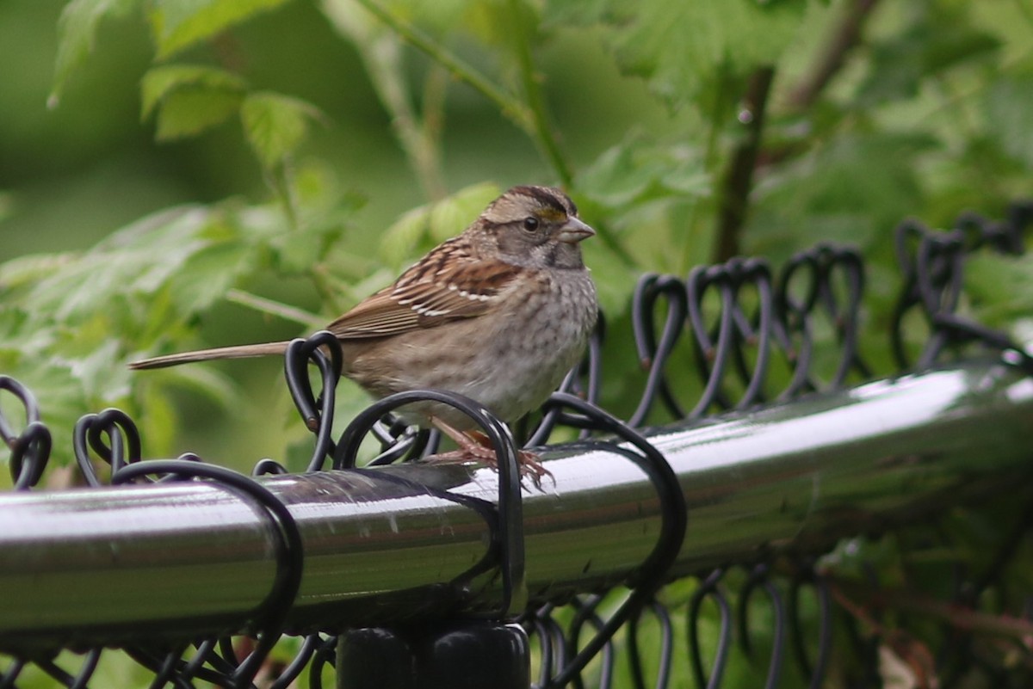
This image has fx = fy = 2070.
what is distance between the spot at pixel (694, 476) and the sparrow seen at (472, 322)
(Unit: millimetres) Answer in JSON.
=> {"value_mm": 172}
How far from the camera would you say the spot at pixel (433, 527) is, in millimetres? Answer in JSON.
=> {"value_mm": 460}
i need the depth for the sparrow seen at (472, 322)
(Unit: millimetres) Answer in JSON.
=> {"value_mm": 685}
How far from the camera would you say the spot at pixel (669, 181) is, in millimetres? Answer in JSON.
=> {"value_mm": 679}
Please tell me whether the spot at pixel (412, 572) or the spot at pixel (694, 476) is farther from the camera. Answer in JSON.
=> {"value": "spot at pixel (694, 476)"}
